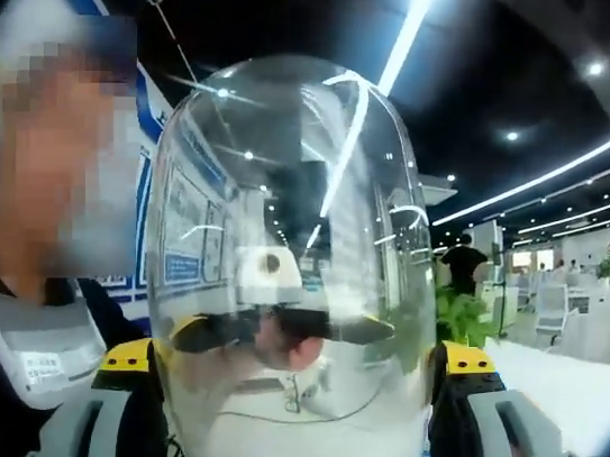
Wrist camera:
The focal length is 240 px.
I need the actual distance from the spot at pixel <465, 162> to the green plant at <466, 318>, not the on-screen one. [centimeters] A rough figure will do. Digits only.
327
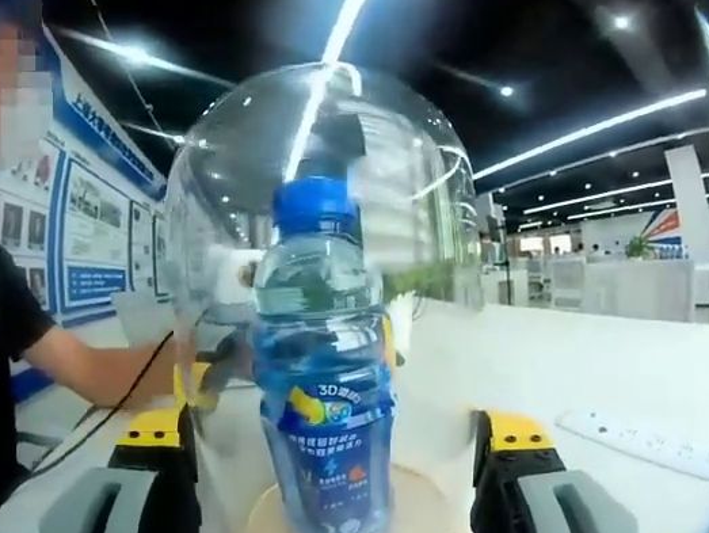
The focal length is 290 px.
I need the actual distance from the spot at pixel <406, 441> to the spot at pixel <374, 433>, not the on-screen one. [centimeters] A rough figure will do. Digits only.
19
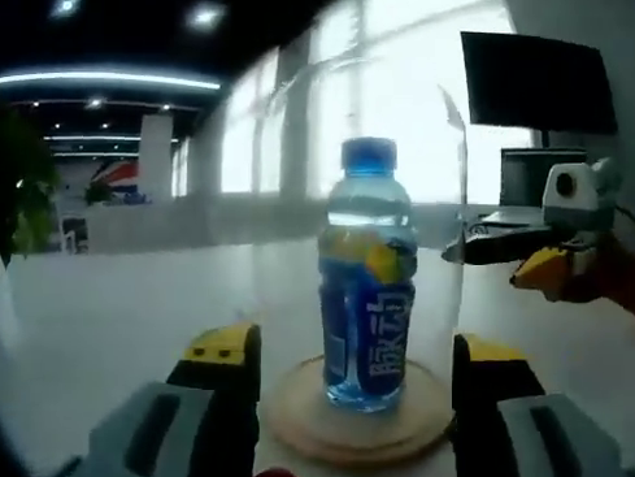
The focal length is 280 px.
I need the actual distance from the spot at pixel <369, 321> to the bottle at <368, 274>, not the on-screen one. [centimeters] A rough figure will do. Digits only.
3
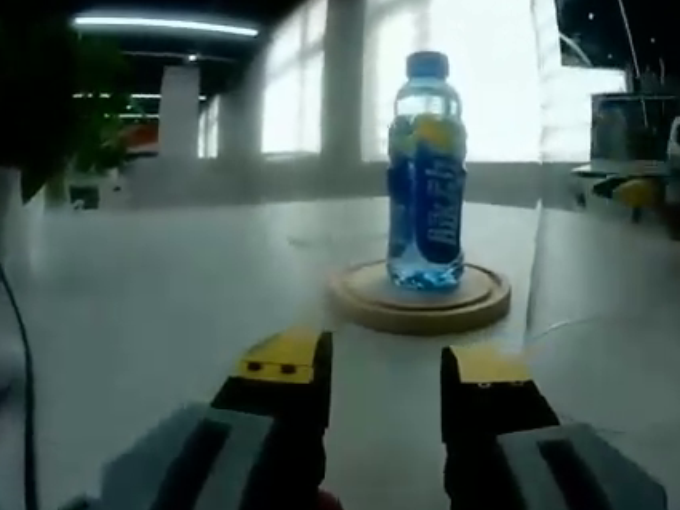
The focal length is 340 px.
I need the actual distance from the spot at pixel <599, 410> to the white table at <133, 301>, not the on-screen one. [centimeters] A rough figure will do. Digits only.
40
